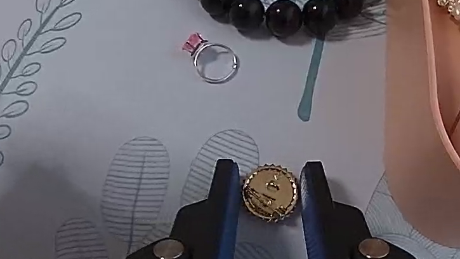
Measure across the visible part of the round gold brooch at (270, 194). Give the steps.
Actual size ≈ 1.9 cm
Edges: (270, 164), (270, 221)
Size in the image = 221 - 164 = 57 px
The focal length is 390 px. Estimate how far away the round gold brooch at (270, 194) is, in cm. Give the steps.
Depth = focal length × actual size / size in the image = 390 × 1.9 / 57 = 13.0 cm
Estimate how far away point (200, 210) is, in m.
0.09
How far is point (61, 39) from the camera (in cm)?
16.4
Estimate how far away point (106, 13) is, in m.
0.17
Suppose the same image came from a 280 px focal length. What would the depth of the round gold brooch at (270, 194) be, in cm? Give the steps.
Depth = focal length × actual size / size in the image = 280 × 1.9 / 57 = 9.3 cm
